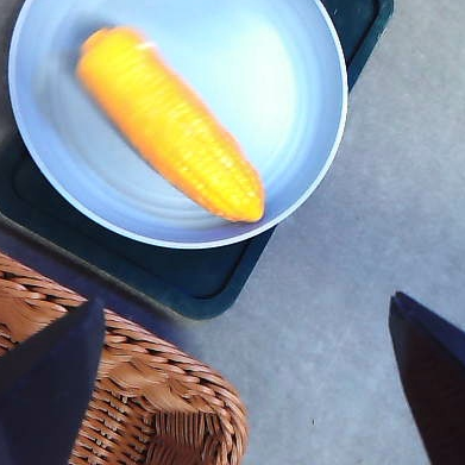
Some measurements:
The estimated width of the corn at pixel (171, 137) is five centimetres.
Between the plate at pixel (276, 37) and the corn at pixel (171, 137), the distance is eleven centimetres.
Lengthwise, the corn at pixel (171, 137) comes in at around fourteen centimetres.
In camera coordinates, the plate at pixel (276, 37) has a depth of thirty-six centimetres.
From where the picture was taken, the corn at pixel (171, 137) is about thirty-one centimetres away.
